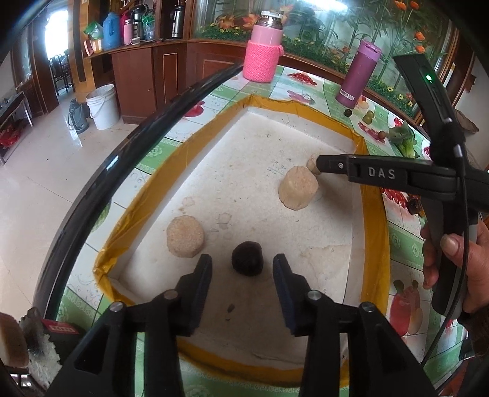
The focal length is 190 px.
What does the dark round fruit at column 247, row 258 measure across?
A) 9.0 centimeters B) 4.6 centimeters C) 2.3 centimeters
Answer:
C)
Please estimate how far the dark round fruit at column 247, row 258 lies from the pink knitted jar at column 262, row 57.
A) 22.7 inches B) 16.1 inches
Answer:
B)
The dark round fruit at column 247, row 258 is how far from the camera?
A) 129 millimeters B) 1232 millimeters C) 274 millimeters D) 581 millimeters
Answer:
A)
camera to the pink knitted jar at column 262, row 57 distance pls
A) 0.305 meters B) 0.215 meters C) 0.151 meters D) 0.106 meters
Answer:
A)
